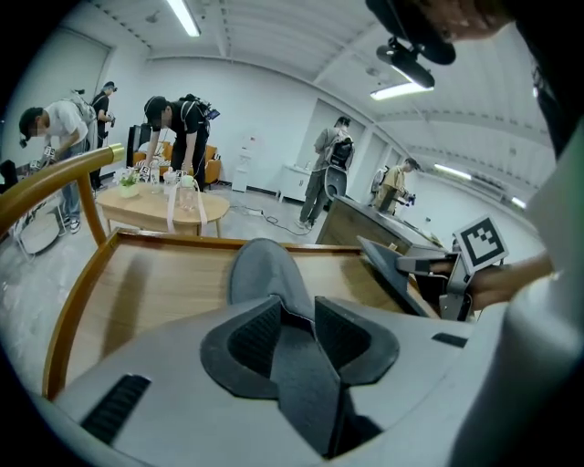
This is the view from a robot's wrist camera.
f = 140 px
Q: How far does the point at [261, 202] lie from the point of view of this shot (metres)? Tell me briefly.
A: The camera is separated from the point at [261, 202] by 2.51m.
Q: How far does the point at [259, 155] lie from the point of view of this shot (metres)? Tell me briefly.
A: The camera is separated from the point at [259, 155] by 2.69m.
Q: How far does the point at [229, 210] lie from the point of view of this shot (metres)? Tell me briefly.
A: The camera is separated from the point at [229, 210] by 1.82m.
